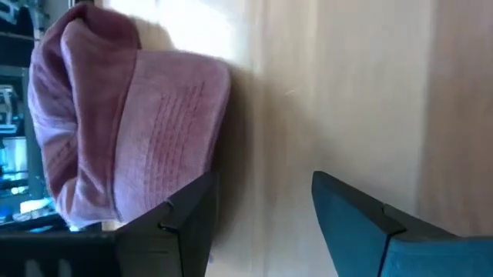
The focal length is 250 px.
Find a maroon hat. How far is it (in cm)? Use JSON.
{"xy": [132, 131], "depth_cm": 15.1}
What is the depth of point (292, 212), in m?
0.131
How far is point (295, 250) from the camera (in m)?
0.132
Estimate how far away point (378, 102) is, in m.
0.101
